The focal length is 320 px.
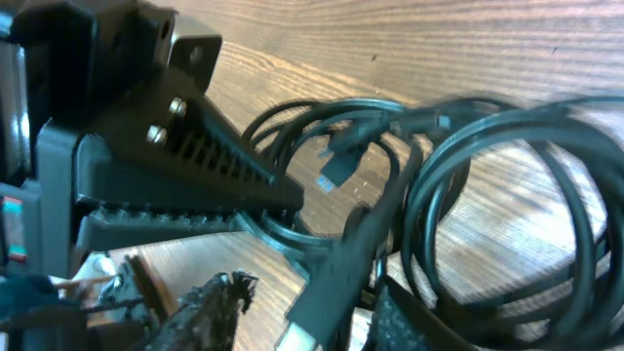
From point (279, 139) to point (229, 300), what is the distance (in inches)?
3.33

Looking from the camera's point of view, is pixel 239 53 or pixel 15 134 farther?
pixel 239 53

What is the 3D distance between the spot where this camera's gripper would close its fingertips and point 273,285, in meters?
0.243

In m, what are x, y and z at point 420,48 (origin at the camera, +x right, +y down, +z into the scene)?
(0.100, -0.112, 0.282)

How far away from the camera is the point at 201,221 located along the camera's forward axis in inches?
4.56

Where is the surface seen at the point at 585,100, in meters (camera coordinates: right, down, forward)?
(0.178, -0.047, 0.202)

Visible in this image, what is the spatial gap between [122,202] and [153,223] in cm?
1.5

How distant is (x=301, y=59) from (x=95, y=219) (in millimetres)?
315

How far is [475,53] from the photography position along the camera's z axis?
0.251 meters

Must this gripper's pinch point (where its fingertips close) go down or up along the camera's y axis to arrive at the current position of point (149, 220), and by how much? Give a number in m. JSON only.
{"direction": "up", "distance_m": 0.019}

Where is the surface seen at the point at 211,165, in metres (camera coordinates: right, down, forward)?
(-0.038, -0.003, 0.123)

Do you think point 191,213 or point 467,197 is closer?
point 191,213

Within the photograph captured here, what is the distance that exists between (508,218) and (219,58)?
0.435m

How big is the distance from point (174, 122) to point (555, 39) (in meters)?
0.256

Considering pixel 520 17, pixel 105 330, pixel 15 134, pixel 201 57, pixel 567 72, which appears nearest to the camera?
pixel 15 134

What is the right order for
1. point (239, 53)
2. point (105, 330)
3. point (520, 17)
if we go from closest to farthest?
point (520, 17) → point (105, 330) → point (239, 53)

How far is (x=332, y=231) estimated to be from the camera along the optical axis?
294 millimetres

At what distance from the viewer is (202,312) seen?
0.068 metres

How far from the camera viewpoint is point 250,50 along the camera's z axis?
1.441 ft

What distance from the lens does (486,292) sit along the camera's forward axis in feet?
0.694

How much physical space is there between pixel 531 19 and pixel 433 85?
8.0cm

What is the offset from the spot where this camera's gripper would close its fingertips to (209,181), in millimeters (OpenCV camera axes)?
(-34, -32, 13)

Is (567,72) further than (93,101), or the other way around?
(567,72)

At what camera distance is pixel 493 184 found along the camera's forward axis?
22.3 cm

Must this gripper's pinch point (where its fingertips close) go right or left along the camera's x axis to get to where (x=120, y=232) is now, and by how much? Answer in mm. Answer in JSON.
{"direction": "left", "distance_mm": 63}

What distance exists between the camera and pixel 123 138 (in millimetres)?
91

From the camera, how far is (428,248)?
11.6 centimetres
